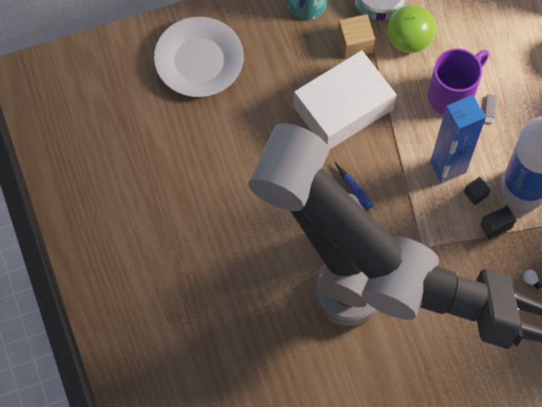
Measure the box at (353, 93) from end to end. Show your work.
True span ~ 14.1 cm
Opposite edges: (306, 123), (382, 76)
Apparent span = sqrt((382 - 306)**2 + (123 - 76)**2) = 89 px
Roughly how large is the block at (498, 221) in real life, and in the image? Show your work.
True span ~ 5.1 cm
Opposite edges: (483, 229), (512, 214)
Apparent span = sqrt((512 - 483)**2 + (229 - 214)**2) = 33 px
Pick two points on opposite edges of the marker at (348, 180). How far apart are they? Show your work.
True span ~ 9.6 cm
Opposite edges: (334, 162), (371, 208)
Apparent span = sqrt((371 - 334)**2 + (208 - 162)**2) = 59 px
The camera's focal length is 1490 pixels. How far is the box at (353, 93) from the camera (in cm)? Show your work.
Depth = focal length * true span / apparent span = 1490 * 14.1 / 89 = 236.1 cm
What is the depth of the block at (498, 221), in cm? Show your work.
Depth = focal length * true span / apparent span = 1490 * 5.1 / 33 = 230.3 cm
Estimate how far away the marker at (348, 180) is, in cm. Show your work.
Depth = focal length * true span / apparent span = 1490 * 9.6 / 59 = 242.4 cm
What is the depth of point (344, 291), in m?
2.150
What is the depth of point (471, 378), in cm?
224.7
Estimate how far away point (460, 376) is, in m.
2.248
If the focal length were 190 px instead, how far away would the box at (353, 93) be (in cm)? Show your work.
Depth = focal length * true span / apparent span = 190 * 14.1 / 89 = 30.1 cm
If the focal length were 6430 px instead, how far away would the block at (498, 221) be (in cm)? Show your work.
Depth = focal length * true span / apparent span = 6430 * 5.1 / 33 = 993.7 cm
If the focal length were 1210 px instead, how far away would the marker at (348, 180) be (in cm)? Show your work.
Depth = focal length * true span / apparent span = 1210 * 9.6 / 59 = 196.9 cm
